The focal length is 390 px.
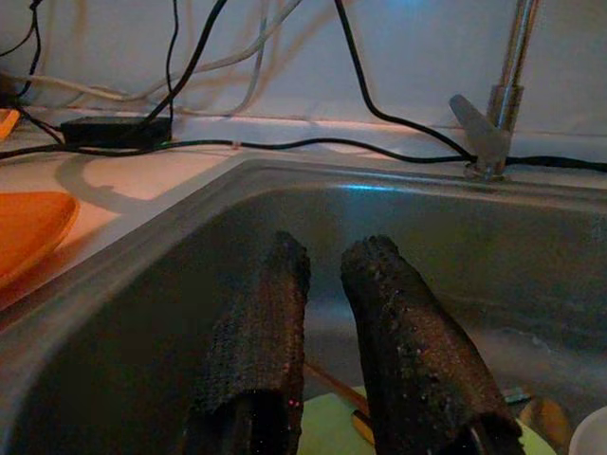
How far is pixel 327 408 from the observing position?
1.037ft

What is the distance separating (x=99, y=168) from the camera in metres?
0.412

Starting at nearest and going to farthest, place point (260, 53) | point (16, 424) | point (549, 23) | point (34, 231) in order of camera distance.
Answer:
point (16, 424) → point (34, 231) → point (549, 23) → point (260, 53)

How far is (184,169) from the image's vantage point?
1.336ft

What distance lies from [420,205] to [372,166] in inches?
2.90

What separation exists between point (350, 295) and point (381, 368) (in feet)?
0.078

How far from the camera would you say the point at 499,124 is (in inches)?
14.16

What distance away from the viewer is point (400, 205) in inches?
14.34

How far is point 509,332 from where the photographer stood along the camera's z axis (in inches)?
15.01

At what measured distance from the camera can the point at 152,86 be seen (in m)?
0.486

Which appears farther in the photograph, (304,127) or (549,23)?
(304,127)

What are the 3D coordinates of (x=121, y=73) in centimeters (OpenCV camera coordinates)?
(-23.7, -19.9, 49.7)

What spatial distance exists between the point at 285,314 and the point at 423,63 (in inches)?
15.49

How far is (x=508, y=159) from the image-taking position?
1.293 ft

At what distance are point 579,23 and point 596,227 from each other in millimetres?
187

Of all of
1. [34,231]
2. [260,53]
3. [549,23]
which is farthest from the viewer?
[260,53]

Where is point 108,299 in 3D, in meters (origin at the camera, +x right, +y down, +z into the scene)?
(-0.107, 0.042, 0.209)

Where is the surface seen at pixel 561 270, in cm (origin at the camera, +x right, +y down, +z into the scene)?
(23.7, 4.2, 34.0)

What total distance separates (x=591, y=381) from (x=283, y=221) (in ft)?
1.044

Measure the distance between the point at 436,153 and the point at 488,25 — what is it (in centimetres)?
12.9

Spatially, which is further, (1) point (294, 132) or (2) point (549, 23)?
(1) point (294, 132)

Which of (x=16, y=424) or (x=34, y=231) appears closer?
(x=16, y=424)

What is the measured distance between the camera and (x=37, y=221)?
0.234 m
